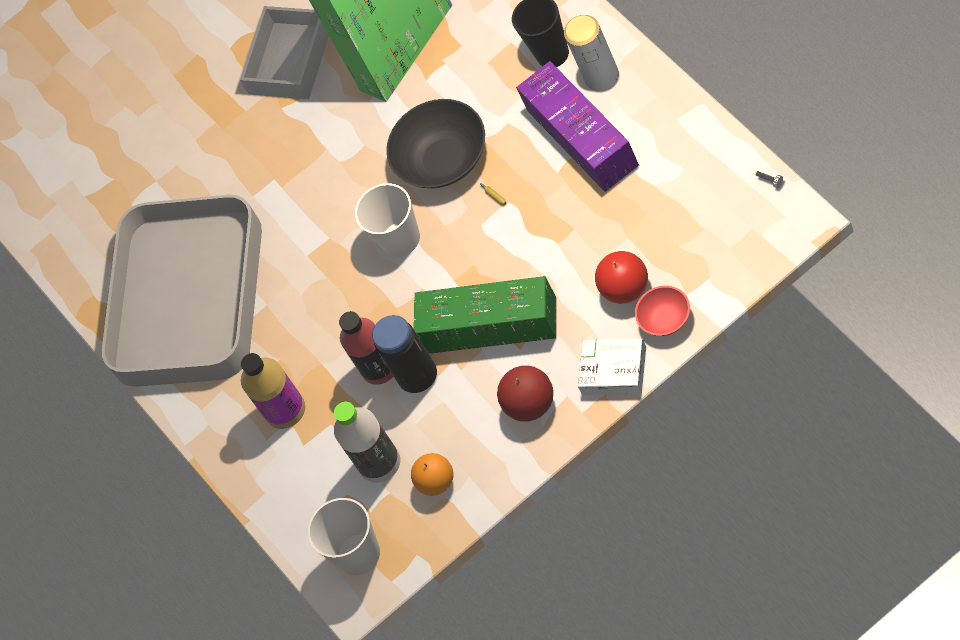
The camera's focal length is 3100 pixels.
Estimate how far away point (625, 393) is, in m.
4.354
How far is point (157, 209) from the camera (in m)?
4.685
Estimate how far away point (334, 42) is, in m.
4.606
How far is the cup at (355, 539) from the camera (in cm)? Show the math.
Actual span ≈ 10.9 cm
Edge pixels: (316, 510), (378, 557)
Span in the image = √((378 − 316)² + (557 − 510)²) = 78 px
Distance = focal length × actual span ÷ span in the image = 3100 × 10.9 ÷ 78 = 433.2 cm
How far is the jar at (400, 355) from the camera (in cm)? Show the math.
Actual span ≈ 5.9 cm
Edge pixels: (386, 365), (421, 342)
Span in the image = √((421 − 386)² + (365 − 342)²) = 42 px
Distance = focal length × actual span ÷ span in the image = 3100 × 5.9 ÷ 42 = 435.5 cm
